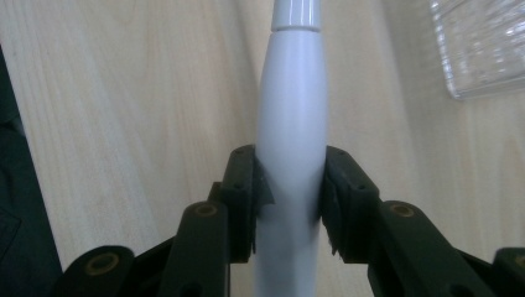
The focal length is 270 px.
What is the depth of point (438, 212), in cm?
15.4
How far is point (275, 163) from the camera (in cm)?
8.5
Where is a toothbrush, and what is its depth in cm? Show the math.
Position in the image: (290, 145)
Edge pixels: (255, 148), (325, 148)
Size in pixels = 325 - 255 = 70 px
Actual size: about 2.2 cm
Distance = focal length * actual size / size in pixels = 270 * 2.2 / 70 = 8.5 cm
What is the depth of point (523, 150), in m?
0.155
